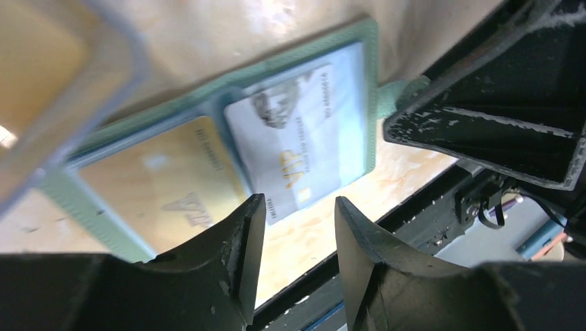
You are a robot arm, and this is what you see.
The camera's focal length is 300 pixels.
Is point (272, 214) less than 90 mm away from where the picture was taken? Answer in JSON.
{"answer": false}

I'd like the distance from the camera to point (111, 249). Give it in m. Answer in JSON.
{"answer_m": 0.150}

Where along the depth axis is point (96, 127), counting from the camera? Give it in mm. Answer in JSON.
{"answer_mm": 113}

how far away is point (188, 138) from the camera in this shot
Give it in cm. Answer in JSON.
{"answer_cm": 13.4}

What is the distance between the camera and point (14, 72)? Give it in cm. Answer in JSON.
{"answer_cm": 9.3}

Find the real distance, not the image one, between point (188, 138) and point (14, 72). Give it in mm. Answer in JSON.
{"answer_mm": 60}

